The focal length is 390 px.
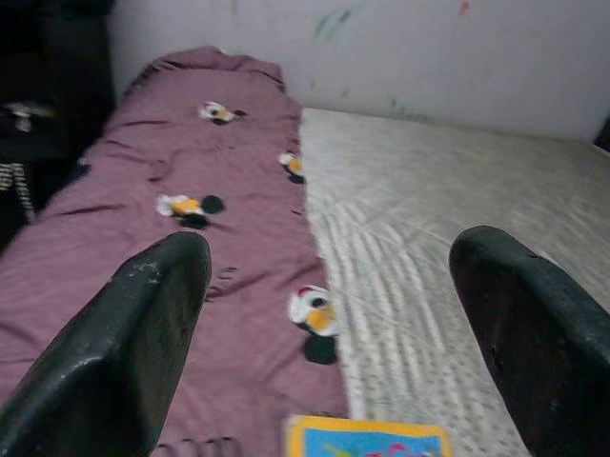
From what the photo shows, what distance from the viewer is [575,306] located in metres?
0.06

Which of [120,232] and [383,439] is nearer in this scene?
[383,439]

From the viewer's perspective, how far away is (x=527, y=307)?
0.228 ft

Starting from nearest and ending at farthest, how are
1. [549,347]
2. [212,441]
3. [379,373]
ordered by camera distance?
[549,347], [212,441], [379,373]

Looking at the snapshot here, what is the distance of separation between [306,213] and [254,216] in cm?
11.0

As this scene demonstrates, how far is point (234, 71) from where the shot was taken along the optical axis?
1.21 meters

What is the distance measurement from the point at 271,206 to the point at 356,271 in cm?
21.5

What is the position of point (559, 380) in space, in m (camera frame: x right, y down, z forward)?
(0.040, 0.024, 0.062)

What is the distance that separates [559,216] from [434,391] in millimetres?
715

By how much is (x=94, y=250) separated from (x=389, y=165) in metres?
0.75

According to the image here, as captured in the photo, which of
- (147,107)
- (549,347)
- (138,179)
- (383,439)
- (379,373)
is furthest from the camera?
(147,107)

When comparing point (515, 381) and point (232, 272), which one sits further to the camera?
point (232, 272)

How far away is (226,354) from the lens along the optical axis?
459mm

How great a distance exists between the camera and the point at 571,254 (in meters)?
0.84

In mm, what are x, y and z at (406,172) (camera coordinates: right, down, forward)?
(262, -152, 1030)

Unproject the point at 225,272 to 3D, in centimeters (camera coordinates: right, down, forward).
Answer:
(-12.3, 6.4, 58.0)

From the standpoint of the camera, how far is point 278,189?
818 mm

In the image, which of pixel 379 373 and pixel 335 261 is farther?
pixel 335 261

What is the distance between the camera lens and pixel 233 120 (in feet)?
3.46

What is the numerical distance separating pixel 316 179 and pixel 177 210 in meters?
0.35

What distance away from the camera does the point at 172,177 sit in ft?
2.57

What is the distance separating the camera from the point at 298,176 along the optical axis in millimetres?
893

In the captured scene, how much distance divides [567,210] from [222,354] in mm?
977
